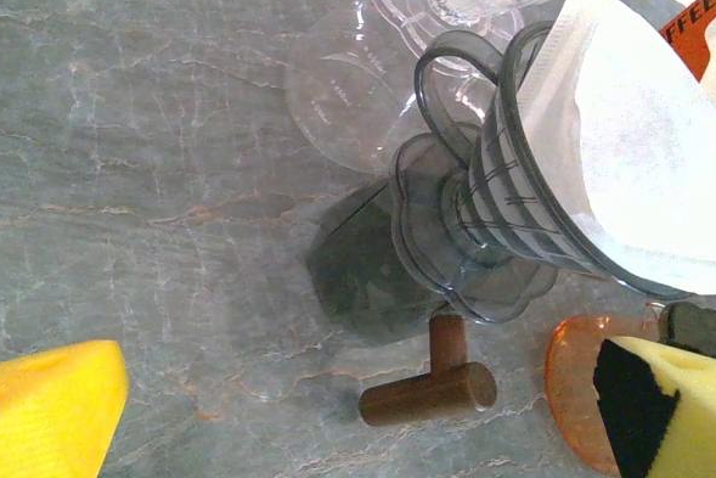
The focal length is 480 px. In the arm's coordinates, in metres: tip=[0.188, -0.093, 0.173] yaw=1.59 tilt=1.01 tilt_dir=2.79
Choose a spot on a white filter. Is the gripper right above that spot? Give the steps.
White filter: at (632, 162)
Where the gripper would land: (189, 397)
Gap right in the image: about 0.082 m
Gap up in the image: about 0.056 m
Image right, in the arm's axes = (cos(yaw), sin(yaw)) = (cos(1.59), sin(1.59)) = (-0.019, 1.000)
Image up, in the arm's axes = (-sin(yaw), cos(yaw)) = (-1.000, -0.019)
Move = gap right * image right + gap up * image up = 0.082 * (-0.019, 1.000) + 0.056 * (-1.000, -0.019) = (-0.058, 0.081) m
Target = tip + move = (0.188, -0.093) + (-0.058, 0.081) = (0.130, -0.012) m
Length of the move = sqrt((-0.058)^2 + 0.081^2) = 0.100 m
Lined up (within 0.02 m)? 0.100 >= 0.02, so no
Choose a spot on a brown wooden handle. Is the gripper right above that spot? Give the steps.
Brown wooden handle: at (438, 387)
Where the gripper would land: (189, 397)
Gap right in the image: about 0.086 m
Gap up in the image: about 0.001 m
Image right, in the arm's axes = (cos(yaw), sin(yaw)) = (cos(1.59), sin(1.59)) = (-0.019, 1.000)
Image up, in the arm's axes = (-sin(yaw), cos(yaw)) = (-1.000, -0.019)
Move = gap right * image right + gap up * image up = 0.086 * (-0.019, 1.000) + 0.001 * (-1.000, -0.019) = (-0.003, 0.086) m
Target = tip + move = (0.188, -0.093) + (-0.003, 0.086) = (0.185, -0.007) m
Length of the move = sqrt((-0.003)^2 + 0.086^2) = 0.086 m
Lined up (within 0.02 m)? 0.086 >= 0.02, so no
